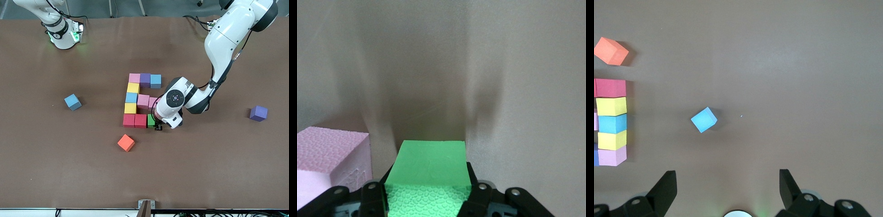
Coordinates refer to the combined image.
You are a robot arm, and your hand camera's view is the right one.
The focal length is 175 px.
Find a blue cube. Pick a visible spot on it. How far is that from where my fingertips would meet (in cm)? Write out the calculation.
Where the fingertips would meet: pixel (728, 172), depth ≈ 16.4 cm
Blue cube: pixel (704, 120), depth ≈ 58.8 cm
Ahead = object depth − fingertip depth = 58.8 − 16.4 = 42.4 cm
Right of the fingertips ≈ -10.9 cm
Down from the fingertips ≈ -2.3 cm
Straight-line distance = √(ahead² + right² + down²) = √(42.4² + (-10.9)² + (-2.3)²) = 43.8 cm
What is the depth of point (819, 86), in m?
0.62
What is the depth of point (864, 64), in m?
0.61
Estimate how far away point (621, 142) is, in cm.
64.1
